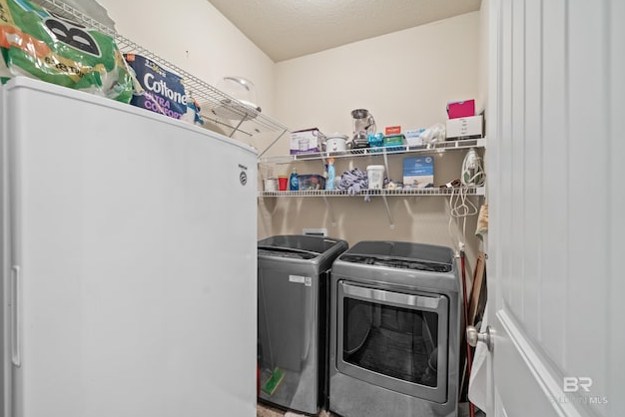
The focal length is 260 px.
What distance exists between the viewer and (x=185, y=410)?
75 centimetres

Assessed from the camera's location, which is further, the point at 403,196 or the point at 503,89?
the point at 403,196

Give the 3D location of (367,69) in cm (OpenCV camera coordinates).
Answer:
(44, -112, 207)

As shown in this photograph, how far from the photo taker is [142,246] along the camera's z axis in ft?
2.07

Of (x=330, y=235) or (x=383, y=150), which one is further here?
(x=330, y=235)

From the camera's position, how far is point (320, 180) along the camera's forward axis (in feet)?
6.70

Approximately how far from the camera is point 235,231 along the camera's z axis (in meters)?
0.93

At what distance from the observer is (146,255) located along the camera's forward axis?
64 centimetres

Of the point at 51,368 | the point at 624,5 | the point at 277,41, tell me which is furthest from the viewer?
the point at 277,41

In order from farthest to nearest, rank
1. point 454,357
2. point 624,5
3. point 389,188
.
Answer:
point 389,188
point 454,357
point 624,5

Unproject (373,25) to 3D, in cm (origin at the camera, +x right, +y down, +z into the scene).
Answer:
(45, -135, 191)

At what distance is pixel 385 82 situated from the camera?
2.02 m

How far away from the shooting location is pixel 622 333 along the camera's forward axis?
0.26m

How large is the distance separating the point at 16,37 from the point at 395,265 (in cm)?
149

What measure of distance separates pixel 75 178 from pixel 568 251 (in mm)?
843

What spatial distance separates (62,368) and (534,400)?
34.3 inches

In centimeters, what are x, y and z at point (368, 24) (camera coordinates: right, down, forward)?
(41, -135, 190)

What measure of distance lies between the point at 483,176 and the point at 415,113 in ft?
2.28

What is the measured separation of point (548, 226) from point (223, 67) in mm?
2029

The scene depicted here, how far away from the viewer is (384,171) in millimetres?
1943

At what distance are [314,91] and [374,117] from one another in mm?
595

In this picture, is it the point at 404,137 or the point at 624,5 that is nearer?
the point at 624,5

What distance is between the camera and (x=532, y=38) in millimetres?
461
